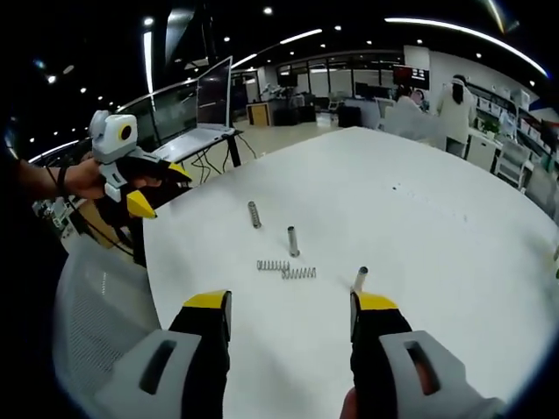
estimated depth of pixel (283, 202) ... 16.9 in.
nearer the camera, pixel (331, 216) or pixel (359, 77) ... Pixel (331, 216).
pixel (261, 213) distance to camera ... 16.1 in.
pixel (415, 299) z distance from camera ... 7.5 in.
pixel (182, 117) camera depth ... 187.5 in.
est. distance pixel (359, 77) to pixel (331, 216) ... 226.4 in.
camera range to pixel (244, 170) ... 24.5 in.
